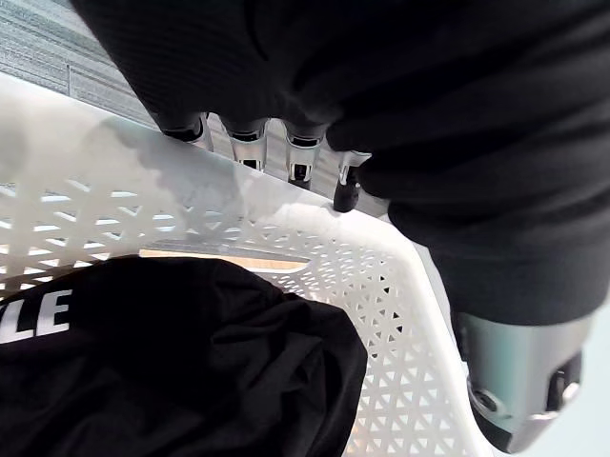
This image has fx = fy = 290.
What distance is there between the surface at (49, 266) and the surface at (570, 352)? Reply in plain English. Best guess: 17.4 centimeters.
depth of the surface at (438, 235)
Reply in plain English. Around 6.3 centimeters.
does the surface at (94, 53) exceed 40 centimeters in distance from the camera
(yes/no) Yes.
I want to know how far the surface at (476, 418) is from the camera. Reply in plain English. 9.2 centimeters, roughly.
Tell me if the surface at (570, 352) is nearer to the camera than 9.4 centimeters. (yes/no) Yes.
